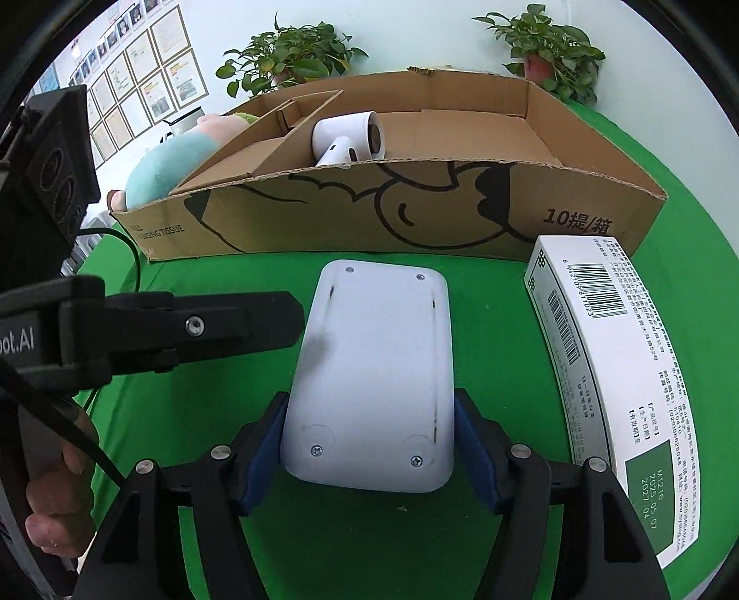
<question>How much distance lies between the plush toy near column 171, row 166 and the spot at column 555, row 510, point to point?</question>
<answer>roughly 385 mm</answer>
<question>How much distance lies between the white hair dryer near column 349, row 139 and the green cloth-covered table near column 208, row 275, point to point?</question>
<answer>roughly 185 mm</answer>
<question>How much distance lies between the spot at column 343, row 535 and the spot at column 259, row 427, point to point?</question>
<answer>roughly 67 mm</answer>
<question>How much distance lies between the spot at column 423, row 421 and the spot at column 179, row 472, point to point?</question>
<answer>roughly 89 mm</answer>
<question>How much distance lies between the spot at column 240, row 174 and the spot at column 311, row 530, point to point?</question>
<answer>roughly 227 mm</answer>
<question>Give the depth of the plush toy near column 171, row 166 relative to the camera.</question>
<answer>201 mm, roughly.</answer>
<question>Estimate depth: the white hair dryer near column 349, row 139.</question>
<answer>That's 246 mm.</answer>
